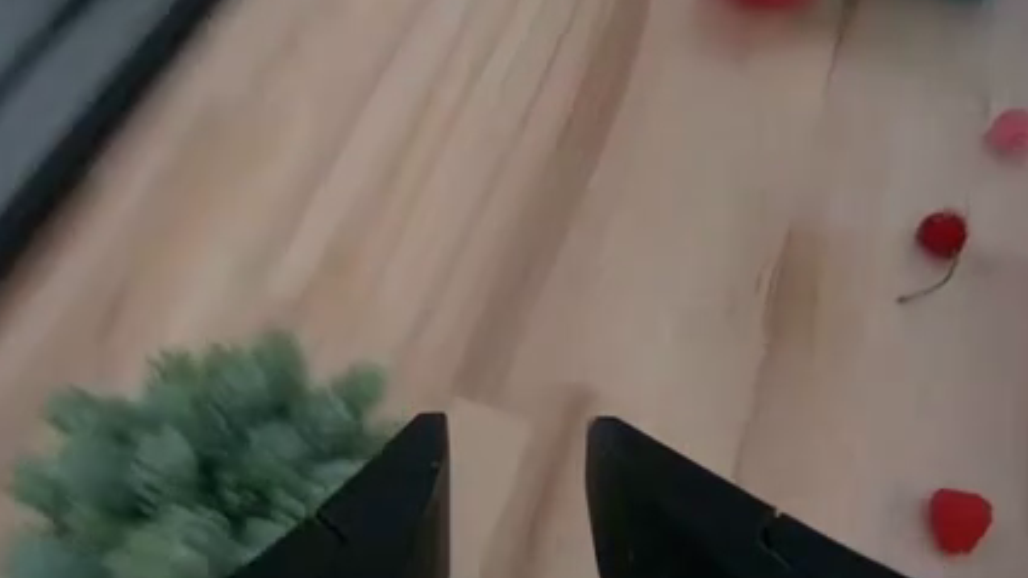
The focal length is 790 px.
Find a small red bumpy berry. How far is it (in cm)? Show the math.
Location: (959, 509)
Edges: (961, 492), (961, 552)
Size in the image = 552 - 492 = 60 px
Real size ≈ 2.6 cm
Depth = focal length · real size / size in the image = 790 · 2.6 / 60 = 34.2 cm
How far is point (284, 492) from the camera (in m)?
0.235
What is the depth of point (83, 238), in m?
0.435
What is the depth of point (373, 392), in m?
0.282
